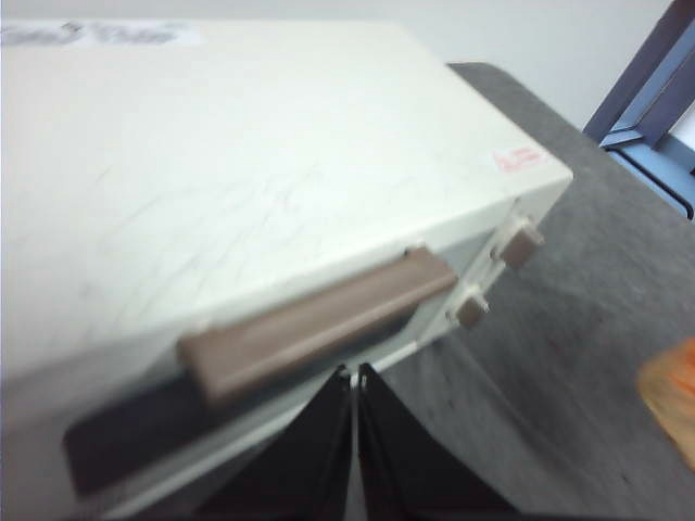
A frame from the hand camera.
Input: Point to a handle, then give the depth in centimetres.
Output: (316, 319), 20.6cm
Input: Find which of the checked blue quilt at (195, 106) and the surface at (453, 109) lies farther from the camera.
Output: No checked blue quilt in view, so I can't say.
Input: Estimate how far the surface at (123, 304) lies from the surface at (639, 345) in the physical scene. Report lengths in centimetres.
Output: I get 57.4cm.
